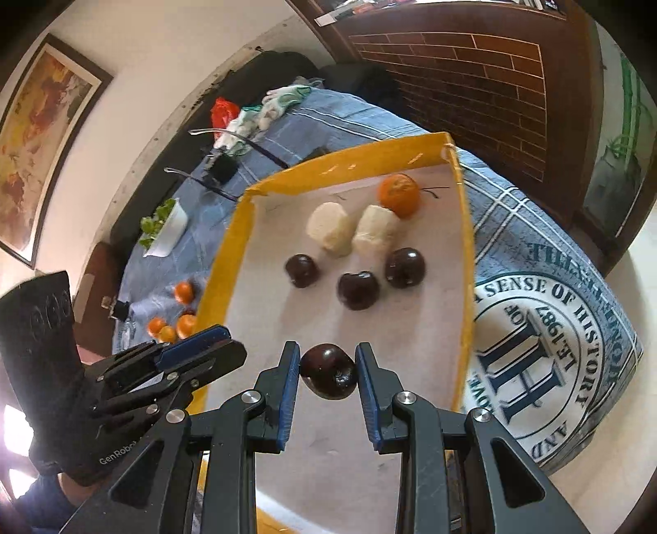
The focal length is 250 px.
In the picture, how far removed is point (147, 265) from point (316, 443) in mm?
683

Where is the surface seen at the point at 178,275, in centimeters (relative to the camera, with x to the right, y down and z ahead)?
(-28.0, -1.5, 42.4)

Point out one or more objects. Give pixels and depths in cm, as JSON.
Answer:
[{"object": "tray", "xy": [223, 267], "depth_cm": 25.8}, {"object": "dark round plum", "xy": [328, 377], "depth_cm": 10.8}]

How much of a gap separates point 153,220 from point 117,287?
149.7cm

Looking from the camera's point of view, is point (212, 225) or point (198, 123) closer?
point (212, 225)

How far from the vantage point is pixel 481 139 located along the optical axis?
705 mm

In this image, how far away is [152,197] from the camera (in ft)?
4.484

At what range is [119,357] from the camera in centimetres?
14.8

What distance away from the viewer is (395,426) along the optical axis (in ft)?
0.230

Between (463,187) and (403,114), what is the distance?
3.994 feet

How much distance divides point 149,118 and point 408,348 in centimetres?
196.8

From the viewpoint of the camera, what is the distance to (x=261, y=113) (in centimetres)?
47.5

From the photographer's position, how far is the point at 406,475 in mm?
49

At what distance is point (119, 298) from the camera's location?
0.657 m

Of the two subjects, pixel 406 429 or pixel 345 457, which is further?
pixel 345 457

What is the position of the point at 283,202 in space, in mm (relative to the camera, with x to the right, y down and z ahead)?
(-49, -94, 282)

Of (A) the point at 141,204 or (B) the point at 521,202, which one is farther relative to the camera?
(A) the point at 141,204

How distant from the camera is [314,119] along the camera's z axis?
34.2 centimetres
